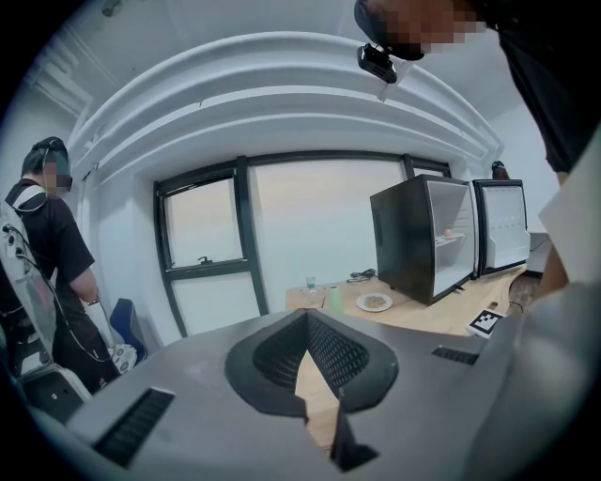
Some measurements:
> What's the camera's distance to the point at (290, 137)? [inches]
approx. 35.1 inches
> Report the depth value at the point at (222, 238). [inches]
approx. 42.2 inches
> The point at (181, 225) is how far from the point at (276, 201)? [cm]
approx. 87.5 centimeters
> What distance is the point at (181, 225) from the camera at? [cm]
approx. 102.0 centimeters
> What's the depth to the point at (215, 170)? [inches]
approx. 39.4 inches
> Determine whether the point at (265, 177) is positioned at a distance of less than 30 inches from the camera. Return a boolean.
false
